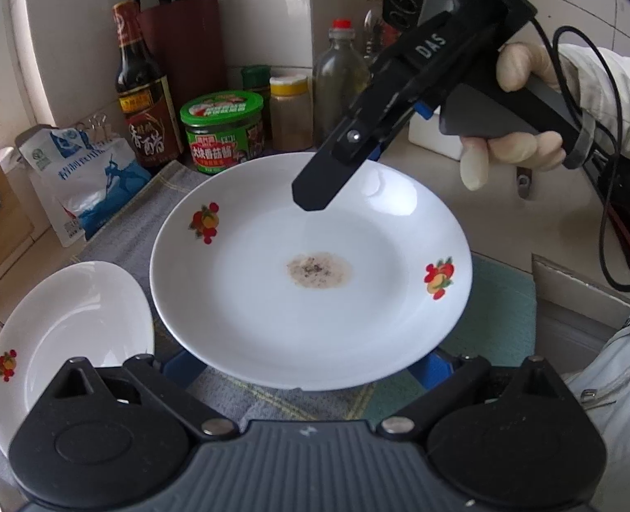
camera to the dark sauce bottle at x=143, y=94 distance pls
A rough figure will do.
Close to 28 cm.
camera to the white plate at x=311, y=300 distance pls
A rough figure will do.
Close to 16 cm.
camera to the spot at pixel x=151, y=136 distance pls
A rough figure will do.
Close to 32 cm.
camera to the spot at pixel x=176, y=459 distance pls
A rough figure will do.
Close to 5 cm.
camera to the spot at pixel x=176, y=357 distance pls
A rough figure will do.
Close to 10 cm.
camera to the spot at pixel x=297, y=33 distance pls
A rough figure will do.
Close to 32 cm.
